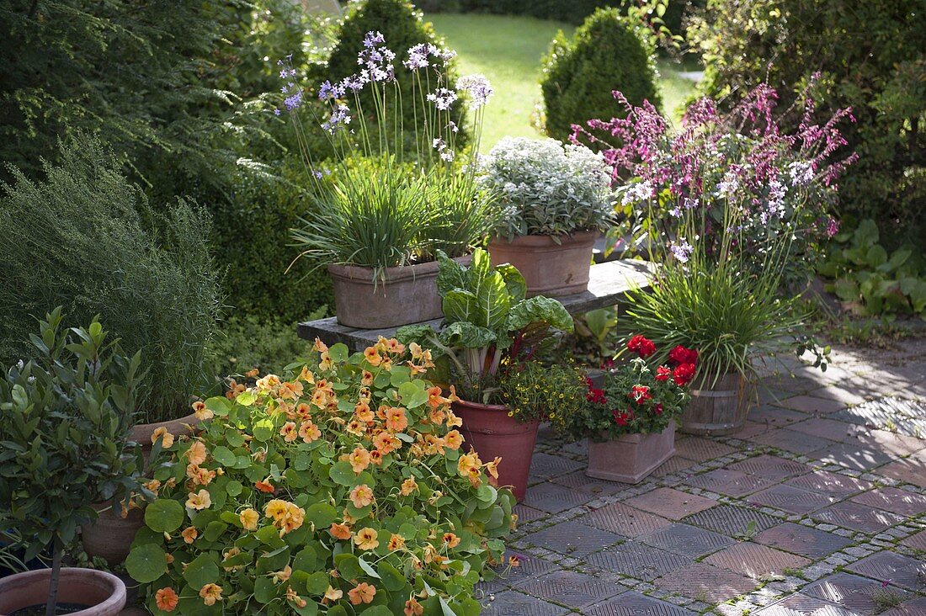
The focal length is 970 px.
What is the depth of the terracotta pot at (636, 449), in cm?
415.6
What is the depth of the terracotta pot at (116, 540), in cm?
303.3
